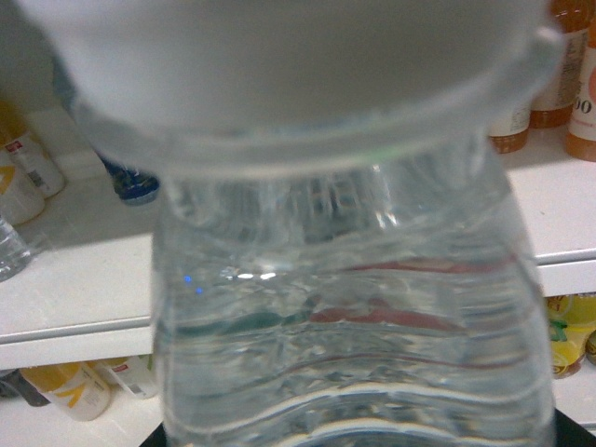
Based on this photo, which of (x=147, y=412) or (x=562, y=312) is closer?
(x=562, y=312)

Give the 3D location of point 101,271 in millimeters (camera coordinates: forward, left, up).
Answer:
(419, 231, -45)

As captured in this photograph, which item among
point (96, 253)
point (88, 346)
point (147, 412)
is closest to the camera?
point (88, 346)

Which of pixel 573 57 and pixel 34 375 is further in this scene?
pixel 34 375

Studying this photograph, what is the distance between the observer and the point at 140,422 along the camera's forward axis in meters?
0.586

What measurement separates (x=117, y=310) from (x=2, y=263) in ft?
0.647

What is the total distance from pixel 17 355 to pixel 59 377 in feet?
0.742

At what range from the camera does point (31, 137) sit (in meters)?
0.586

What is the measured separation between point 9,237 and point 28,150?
0.201m

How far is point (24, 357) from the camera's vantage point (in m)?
0.357

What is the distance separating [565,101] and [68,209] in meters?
0.684

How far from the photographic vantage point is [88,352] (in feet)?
1.158

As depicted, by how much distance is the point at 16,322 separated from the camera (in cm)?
37.8

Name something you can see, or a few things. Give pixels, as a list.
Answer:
- water bottle [354, 308]

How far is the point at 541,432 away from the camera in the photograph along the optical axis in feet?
0.254

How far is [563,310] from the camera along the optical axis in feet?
1.391

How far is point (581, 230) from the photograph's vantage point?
0.307 metres

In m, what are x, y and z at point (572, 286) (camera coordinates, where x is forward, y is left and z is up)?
(0.283, -0.205, -0.042)
